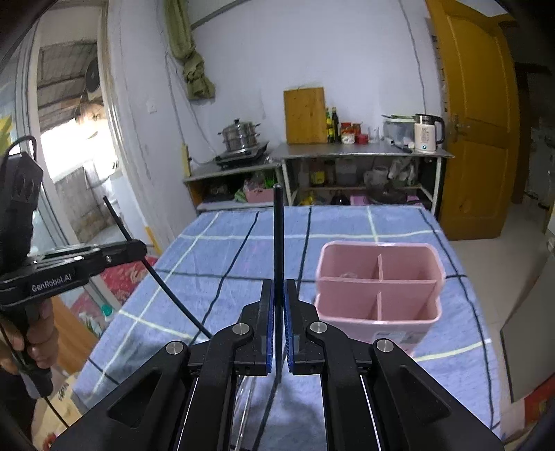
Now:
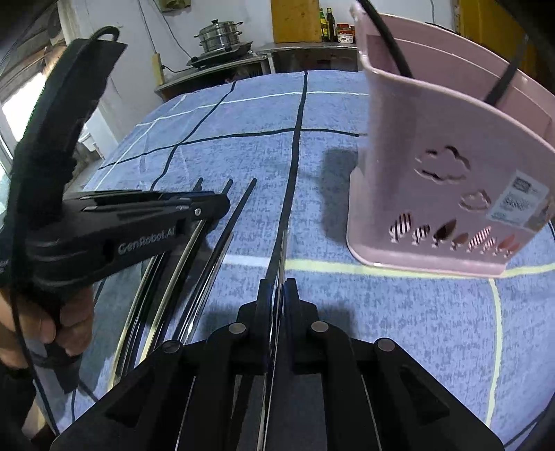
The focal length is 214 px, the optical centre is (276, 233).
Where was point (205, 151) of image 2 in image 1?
[244, 289]
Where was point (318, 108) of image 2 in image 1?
[315, 256]
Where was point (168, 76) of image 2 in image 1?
[193, 167]
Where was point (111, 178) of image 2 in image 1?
[171, 287]
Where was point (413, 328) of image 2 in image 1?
hidden
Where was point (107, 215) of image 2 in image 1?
moved
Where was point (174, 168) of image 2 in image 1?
[224, 296]
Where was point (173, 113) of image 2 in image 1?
[211, 234]
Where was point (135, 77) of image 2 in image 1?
[166, 166]
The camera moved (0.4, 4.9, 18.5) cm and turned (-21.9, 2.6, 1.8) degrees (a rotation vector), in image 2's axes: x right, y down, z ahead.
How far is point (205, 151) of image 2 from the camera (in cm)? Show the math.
Same point in image 1: (244, 289)
Lens distortion: too large to triangulate
Estimated depth ≈ 23.4 cm
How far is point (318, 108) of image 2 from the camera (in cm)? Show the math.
Same point in image 1: (315, 256)
Lens distortion: too large to triangulate
Estimated depth ≈ 25.5 cm
